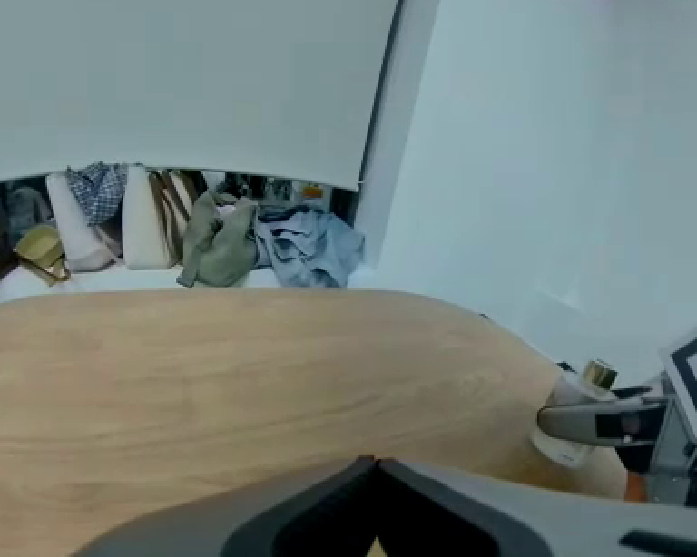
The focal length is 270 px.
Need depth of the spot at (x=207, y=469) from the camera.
Approximately 6.0in.
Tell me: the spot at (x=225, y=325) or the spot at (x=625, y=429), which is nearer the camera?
The spot at (x=625, y=429).
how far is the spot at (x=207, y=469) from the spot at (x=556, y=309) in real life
Approximately 61.2in.
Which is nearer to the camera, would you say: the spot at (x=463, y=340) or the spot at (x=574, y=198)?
The spot at (x=463, y=340).
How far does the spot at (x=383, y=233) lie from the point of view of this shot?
Approximately 33.0in.
